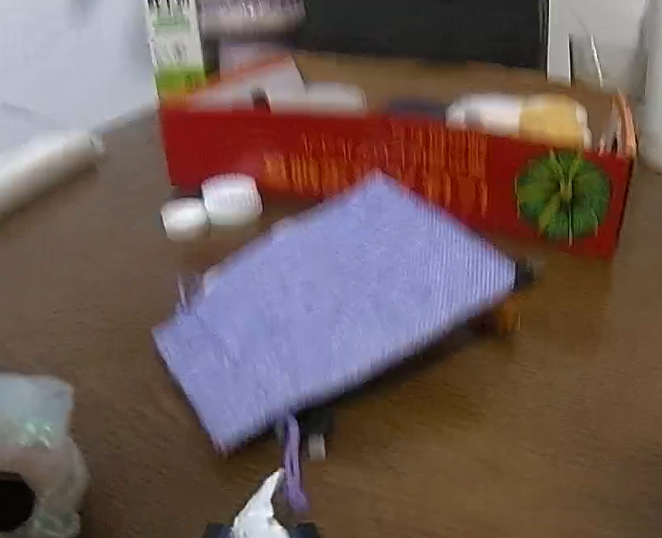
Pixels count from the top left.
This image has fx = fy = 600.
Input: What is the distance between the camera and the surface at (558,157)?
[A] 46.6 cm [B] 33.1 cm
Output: [B]
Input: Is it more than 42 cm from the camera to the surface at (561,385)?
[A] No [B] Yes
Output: [A]
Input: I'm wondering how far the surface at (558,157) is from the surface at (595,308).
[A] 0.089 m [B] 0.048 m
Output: [A]
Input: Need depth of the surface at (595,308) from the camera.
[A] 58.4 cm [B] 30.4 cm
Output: [B]
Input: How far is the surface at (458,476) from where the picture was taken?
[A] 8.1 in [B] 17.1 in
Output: [A]
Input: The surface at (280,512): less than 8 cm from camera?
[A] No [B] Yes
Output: [A]
